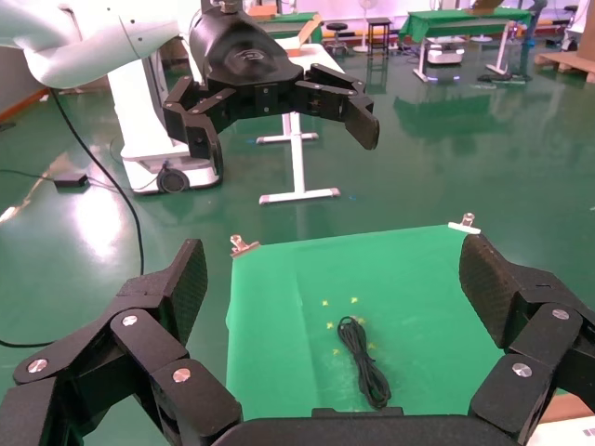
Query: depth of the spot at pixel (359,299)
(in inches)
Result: 32 in
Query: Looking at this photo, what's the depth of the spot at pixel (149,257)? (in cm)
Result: 117 cm
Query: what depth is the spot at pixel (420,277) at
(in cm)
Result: 87 cm
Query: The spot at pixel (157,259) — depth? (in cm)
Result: 116 cm
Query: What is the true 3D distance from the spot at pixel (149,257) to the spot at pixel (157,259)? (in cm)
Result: 3 cm
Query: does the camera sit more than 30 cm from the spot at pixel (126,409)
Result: yes
